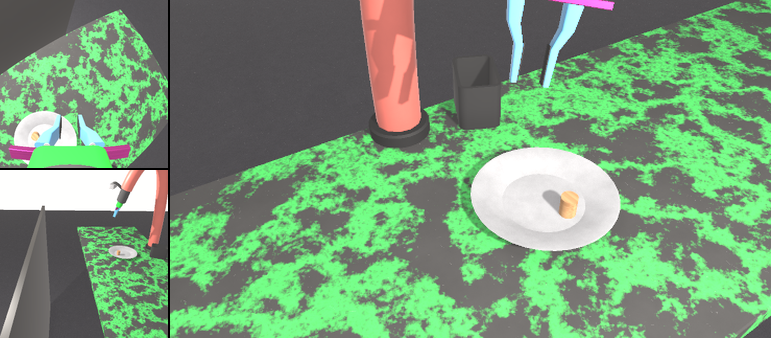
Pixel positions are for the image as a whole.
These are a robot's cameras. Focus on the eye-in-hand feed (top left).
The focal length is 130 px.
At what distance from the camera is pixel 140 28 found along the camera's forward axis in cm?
170.3

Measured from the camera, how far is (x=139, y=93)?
0.459m

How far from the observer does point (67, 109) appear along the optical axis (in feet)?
1.257

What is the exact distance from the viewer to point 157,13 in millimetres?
1901

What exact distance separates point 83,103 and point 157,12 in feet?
7.941

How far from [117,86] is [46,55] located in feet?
0.822

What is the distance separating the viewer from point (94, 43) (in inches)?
17.25

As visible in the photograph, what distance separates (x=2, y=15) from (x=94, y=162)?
2.014 feet

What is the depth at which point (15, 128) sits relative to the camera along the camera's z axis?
335 mm

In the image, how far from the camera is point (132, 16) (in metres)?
1.699

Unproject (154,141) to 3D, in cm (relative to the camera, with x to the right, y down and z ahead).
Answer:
(96.5, 75.6, 151.2)

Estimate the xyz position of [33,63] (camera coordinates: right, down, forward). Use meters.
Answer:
(-0.150, -0.062, 0.375)

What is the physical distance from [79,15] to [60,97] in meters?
1.382

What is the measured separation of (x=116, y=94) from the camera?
43.2 cm
